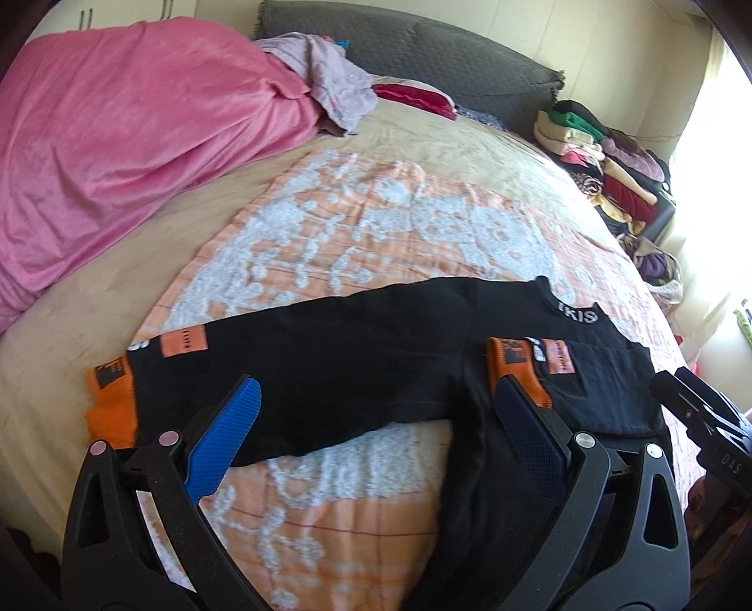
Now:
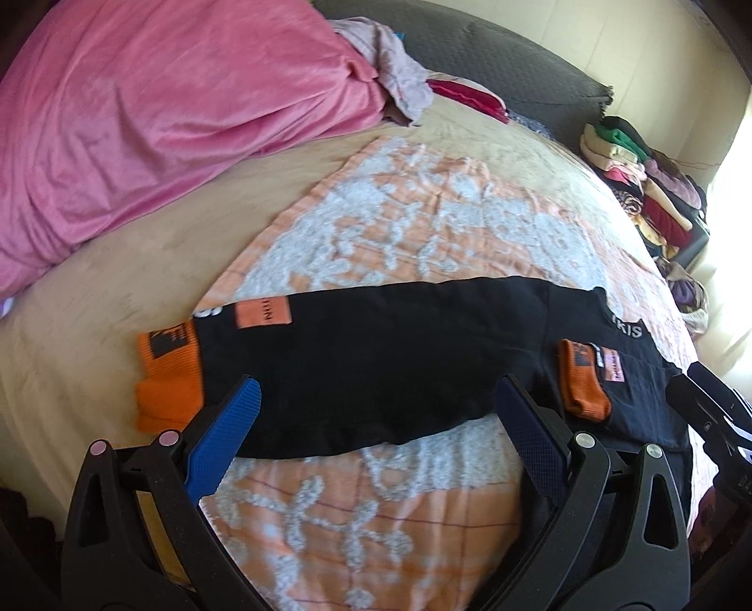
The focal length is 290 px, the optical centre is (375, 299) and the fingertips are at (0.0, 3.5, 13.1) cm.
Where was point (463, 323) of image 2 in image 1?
[369, 333]
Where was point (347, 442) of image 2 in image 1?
[251, 454]
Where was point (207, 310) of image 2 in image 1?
[137, 343]
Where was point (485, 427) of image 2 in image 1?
[396, 437]
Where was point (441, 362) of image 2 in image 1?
[343, 374]
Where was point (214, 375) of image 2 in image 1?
[145, 400]
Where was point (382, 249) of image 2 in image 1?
[294, 268]
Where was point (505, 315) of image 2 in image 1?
[419, 320]
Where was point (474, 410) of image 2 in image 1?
[369, 421]
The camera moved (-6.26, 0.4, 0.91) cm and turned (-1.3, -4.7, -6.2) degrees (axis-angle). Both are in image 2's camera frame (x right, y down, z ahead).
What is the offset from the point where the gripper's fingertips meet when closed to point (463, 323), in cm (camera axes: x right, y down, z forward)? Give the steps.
Same point in image 1: (369, 333)
Lens distortion: small
With the camera's turn undone = (369, 333) rotated by (1.3, 4.7, 6.2) degrees = (389, 327)
Shift in x = 389 - 463 = -74 px
Pixels from centre = 389 - 375 = 14 px
Depth = (focal length * move right - pixels from centre * move ahead) / shift = (290 * (-6.26) - 14 * 0.91) / (-74) = (-1815.4 - 12.74) / (-74) = -1828.14 / (-74) = 24.7 cm
Right of the camera ~ 7.7 cm
Down from the camera ~ 2.0 cm
Offset = (right, down, depth) - fingertips = (7.7, 2.0, 24.7) - (0.0, 3.5, 13.1) = (7.7, -1.5, 11.6) cm
If I closed now, would that point be between the fingertips? no
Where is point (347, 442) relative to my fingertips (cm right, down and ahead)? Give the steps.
Same point in image 1: (251, 454)
Lens distortion: too large to triangulate
Depth ~ 16.3 cm
Right of the camera ~ -1.7 cm
Down from the camera ~ 8.8 cm
Offset = (right, down, depth) - fingertips = (-1.7, 8.8, 16.3) - (0.0, 3.5, 13.1) = (-1.7, 5.3, 3.2) cm
If I closed now, would that point be between the fingertips? no
